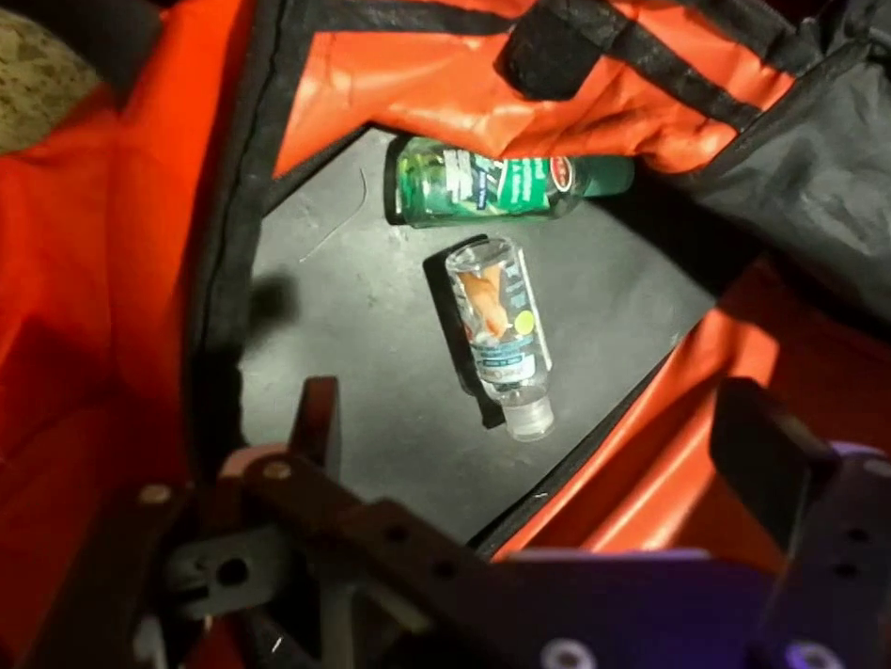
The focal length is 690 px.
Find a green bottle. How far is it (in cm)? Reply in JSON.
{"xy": [453, 187], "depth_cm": 29.1}
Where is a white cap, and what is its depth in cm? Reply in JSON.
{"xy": [528, 418], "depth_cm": 33.1}
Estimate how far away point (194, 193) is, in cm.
19.1
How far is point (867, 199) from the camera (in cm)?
28.8
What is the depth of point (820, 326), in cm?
40.9
